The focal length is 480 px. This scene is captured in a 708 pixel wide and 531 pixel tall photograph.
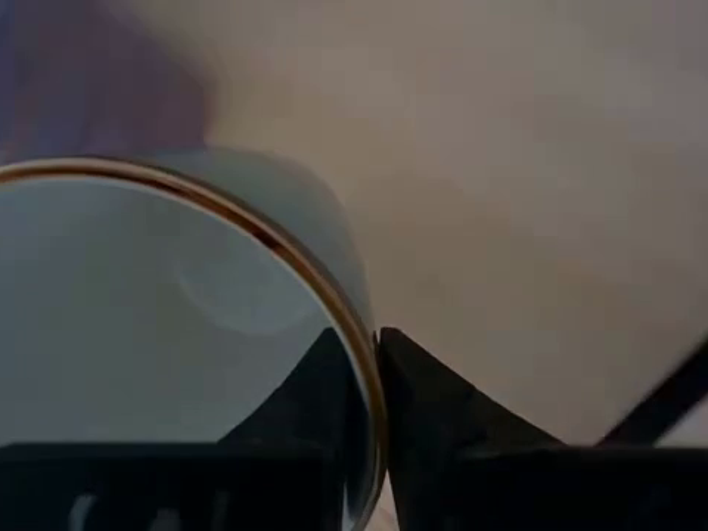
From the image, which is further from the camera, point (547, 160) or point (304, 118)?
point (304, 118)

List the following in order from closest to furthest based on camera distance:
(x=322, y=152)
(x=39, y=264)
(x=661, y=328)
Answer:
1. (x=39, y=264)
2. (x=661, y=328)
3. (x=322, y=152)

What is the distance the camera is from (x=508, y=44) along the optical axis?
0.185 m

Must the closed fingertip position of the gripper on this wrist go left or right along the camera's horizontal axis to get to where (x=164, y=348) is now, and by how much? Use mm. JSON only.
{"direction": "left", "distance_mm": 59}

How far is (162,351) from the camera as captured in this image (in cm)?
13.6

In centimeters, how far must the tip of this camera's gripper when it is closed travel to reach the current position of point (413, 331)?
10.0

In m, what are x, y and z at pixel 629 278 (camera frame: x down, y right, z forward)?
(0.004, 0.094, 0.169)

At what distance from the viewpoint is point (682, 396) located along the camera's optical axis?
0.166 metres

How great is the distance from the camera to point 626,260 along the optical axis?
0.169m

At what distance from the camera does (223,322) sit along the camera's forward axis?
0.144 m

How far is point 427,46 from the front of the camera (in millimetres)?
199

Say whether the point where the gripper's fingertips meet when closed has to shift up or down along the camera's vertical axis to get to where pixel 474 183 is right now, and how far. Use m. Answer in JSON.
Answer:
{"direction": "up", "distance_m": 0.052}

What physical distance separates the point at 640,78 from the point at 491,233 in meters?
0.070

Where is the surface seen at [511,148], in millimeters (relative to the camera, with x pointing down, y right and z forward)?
(-45, 59, 185)

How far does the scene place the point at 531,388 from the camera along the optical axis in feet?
0.607

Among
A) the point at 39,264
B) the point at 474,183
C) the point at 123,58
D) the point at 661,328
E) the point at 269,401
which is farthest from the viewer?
the point at 123,58

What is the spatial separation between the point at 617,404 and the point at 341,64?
0.177 m

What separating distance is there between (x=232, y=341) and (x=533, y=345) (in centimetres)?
11.3

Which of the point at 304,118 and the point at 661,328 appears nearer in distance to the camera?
the point at 661,328

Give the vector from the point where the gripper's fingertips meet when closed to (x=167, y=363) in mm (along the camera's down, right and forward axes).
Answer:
(9, -58, 26)

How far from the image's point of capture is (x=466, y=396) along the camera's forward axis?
7.3 centimetres

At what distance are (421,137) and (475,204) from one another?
37 millimetres

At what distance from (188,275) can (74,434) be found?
53mm

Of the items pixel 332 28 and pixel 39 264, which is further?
pixel 332 28

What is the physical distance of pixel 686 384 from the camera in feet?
0.539

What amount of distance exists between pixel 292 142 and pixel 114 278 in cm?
12.5

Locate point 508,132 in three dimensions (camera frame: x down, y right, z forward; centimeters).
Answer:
(-5.1, 5.8, 18.6)
